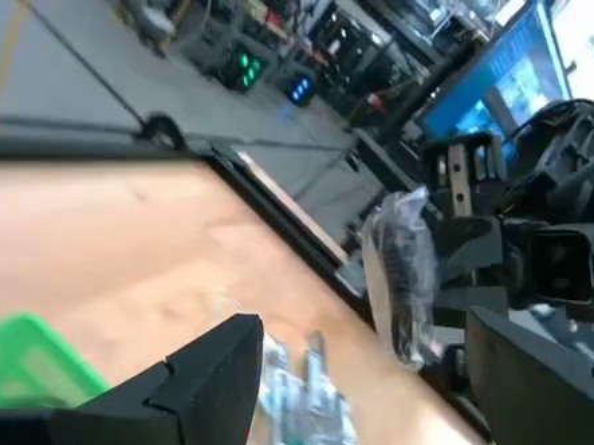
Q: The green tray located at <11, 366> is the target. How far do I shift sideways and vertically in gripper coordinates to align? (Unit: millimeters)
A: 180 to the left / 87 down
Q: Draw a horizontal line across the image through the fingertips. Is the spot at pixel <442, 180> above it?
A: yes
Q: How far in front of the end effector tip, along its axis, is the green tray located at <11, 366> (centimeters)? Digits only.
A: 10.1
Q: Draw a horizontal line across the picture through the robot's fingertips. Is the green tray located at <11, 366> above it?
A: no
